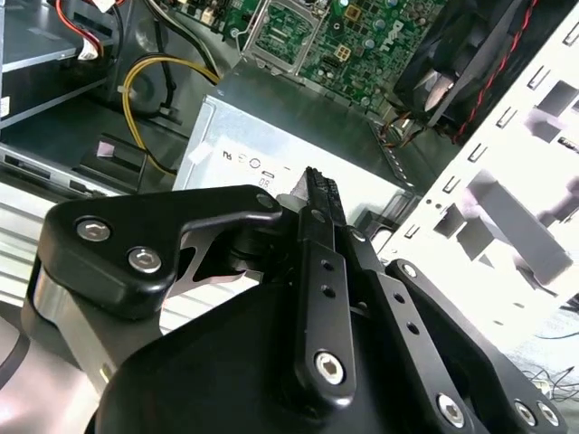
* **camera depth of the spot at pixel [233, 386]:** 62 millimeters
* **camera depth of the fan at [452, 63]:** 212 millimeters
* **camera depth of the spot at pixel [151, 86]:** 345 millimeters
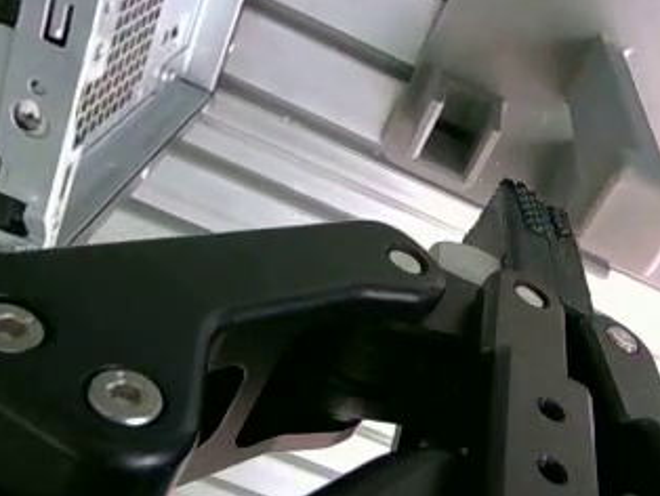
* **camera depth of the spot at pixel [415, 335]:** 114 millimeters
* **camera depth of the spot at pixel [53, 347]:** 80 millimeters
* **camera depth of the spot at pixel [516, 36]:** 347 millimeters
